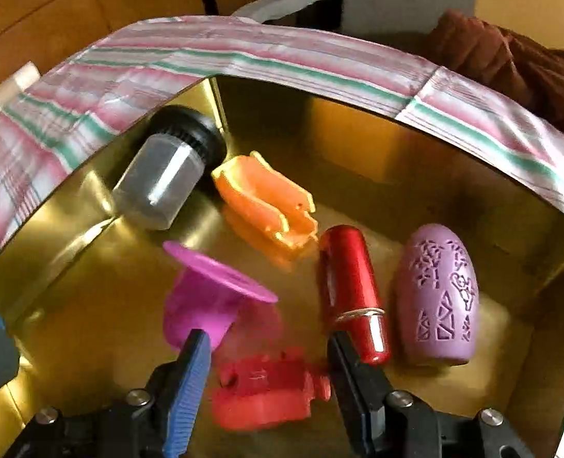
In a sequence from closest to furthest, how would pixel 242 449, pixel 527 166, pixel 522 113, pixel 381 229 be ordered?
pixel 242 449
pixel 381 229
pixel 527 166
pixel 522 113

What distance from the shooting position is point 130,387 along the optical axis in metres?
0.139

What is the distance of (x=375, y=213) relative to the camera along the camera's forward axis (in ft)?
0.618

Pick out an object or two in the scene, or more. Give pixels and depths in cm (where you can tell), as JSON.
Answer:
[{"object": "clear black-capped jar", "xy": [166, 170]}, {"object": "magenta flanged plug", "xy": [207, 300], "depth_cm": 12.8}, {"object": "glossy red tube", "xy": [352, 290], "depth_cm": 13.5}, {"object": "orange clip", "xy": [264, 201], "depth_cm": 15.8}, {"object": "gold metal tray", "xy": [528, 222], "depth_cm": 13.5}, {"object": "lilac patterned oval case", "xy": [440, 300], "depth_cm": 12.4}]

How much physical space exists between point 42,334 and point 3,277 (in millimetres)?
47

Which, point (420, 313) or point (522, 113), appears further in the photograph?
point (522, 113)

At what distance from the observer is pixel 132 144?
19.3 cm

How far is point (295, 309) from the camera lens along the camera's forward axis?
15.8 cm

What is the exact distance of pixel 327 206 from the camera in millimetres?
195

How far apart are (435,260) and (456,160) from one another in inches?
2.27

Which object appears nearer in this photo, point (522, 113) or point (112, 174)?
point (112, 174)

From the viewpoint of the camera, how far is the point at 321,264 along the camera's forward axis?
0.159 meters

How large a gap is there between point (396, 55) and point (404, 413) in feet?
1.232

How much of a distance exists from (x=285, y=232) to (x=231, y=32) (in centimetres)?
40.2

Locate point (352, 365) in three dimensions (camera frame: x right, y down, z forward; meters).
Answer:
(0.022, 0.042, 0.091)

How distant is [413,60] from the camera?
0.313 metres

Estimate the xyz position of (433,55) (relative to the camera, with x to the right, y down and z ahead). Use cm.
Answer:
(18.6, -21.5, 31.5)

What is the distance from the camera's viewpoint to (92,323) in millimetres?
162
